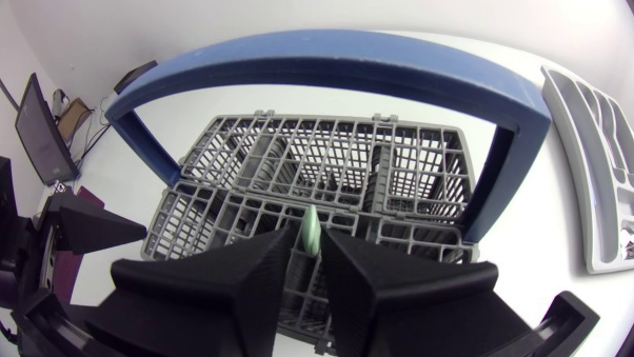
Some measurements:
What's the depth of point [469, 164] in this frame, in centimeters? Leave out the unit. 12.9
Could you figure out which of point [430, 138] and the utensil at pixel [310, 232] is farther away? point [430, 138]
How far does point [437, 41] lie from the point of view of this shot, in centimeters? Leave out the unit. 42.3
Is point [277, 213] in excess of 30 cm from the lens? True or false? false
